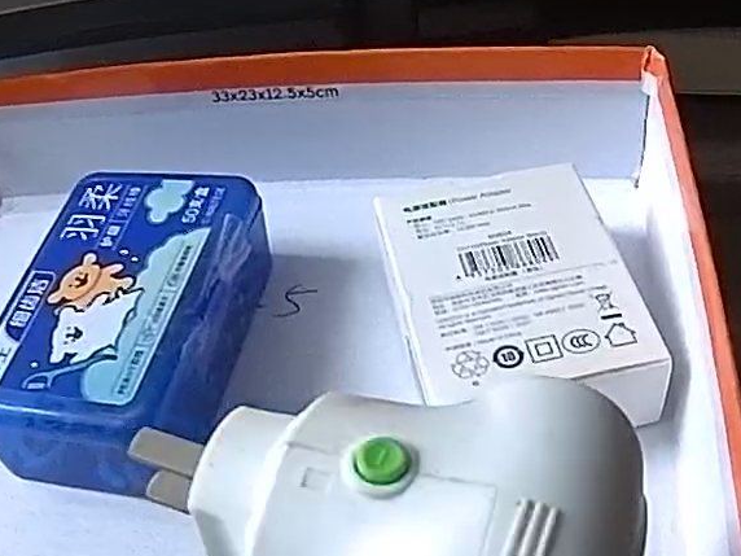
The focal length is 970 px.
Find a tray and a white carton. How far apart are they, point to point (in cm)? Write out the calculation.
Tray: pixel (704, 298), depth ≈ 20.6 cm
White carton: pixel (524, 275), depth ≈ 23.9 cm
Gap across the image ≈ 3.8 cm
Depth gap = 23.9 − 20.6 = 3.3 cm
Distance = √(gap across the image² + depth gap²) = √(3.8² + 3.3²) = 5.0 cm
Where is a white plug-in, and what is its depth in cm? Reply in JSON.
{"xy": [446, 541], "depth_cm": 10.9}
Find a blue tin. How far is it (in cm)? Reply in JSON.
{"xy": [119, 328], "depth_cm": 22.8}
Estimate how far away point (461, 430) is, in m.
0.12
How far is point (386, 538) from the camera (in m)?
0.11
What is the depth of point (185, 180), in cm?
26.0
